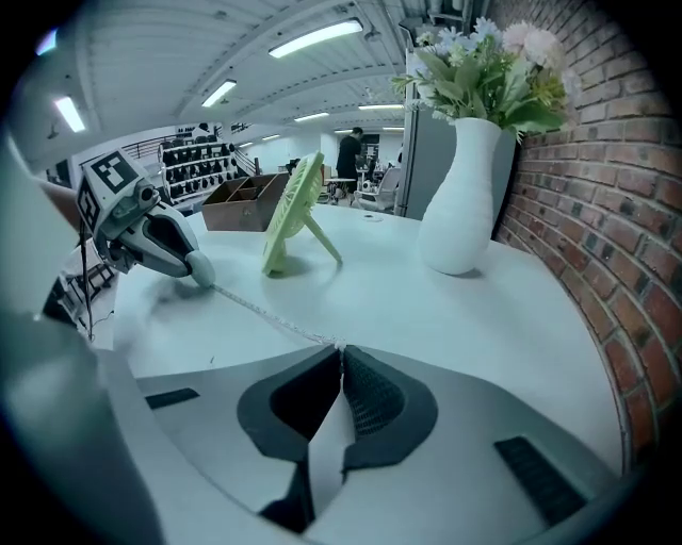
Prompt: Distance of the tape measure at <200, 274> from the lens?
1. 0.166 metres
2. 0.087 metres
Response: 1

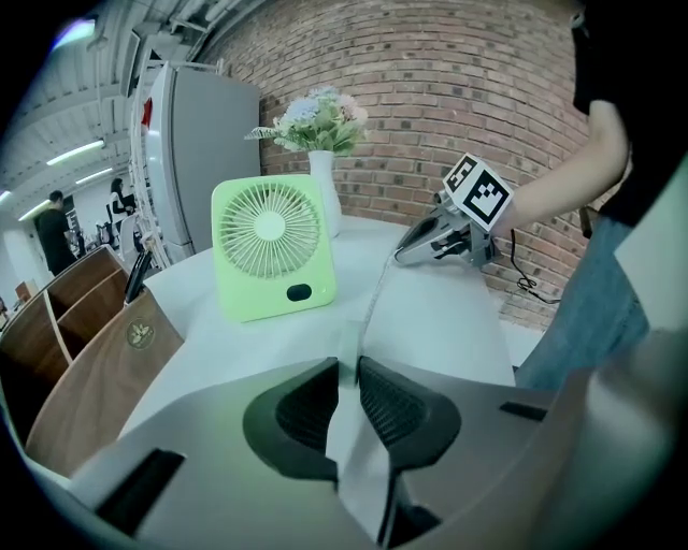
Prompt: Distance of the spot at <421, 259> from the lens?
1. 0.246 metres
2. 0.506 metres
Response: 1

